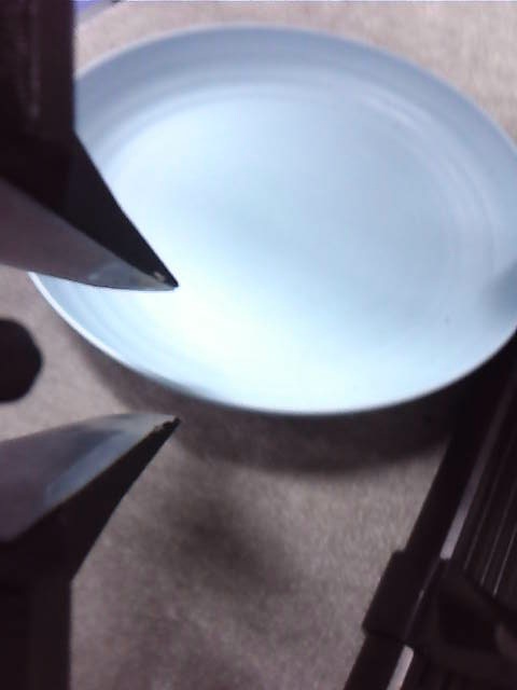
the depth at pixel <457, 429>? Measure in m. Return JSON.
{"result_m": 0.164}
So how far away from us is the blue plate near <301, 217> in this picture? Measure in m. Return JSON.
{"result_m": 0.206}
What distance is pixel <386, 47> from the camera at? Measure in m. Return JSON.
{"result_m": 0.279}
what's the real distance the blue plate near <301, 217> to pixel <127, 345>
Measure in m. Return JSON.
{"result_m": 0.094}
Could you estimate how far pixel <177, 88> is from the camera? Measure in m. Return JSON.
{"result_m": 0.230}
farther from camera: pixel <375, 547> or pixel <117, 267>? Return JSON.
{"result": "pixel <375, 547>"}
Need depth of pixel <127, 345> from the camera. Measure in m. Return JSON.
{"result_m": 0.159}
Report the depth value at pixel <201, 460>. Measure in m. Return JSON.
{"result_m": 0.155}
